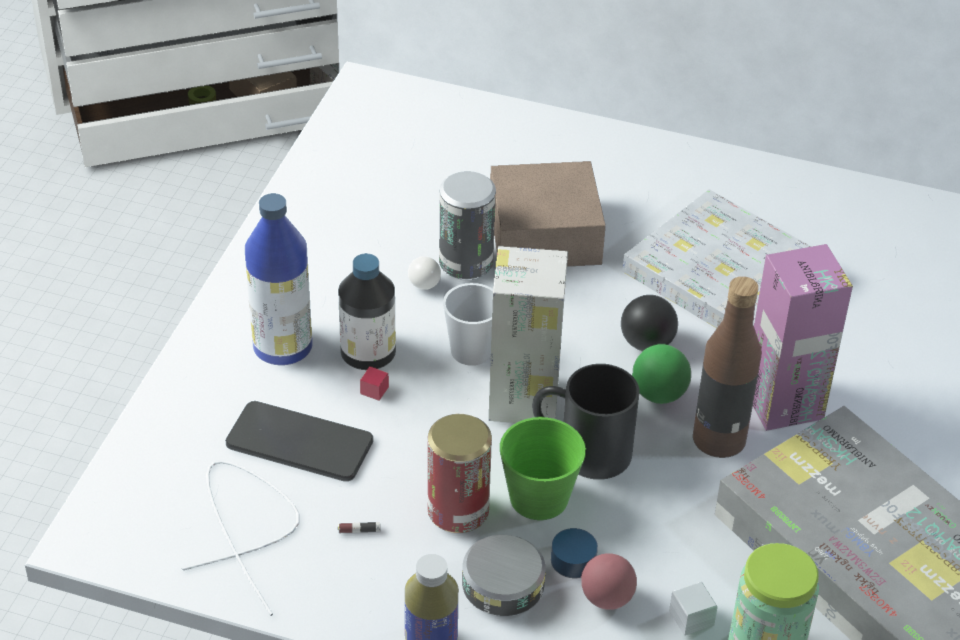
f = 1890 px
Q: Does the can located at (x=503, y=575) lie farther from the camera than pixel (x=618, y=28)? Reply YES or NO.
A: NO
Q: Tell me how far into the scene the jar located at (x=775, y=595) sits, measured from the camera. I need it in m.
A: It's about 1.79 m away.
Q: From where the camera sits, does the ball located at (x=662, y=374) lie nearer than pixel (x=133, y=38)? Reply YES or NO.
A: YES
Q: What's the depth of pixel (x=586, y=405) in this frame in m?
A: Approximately 2.09 m.
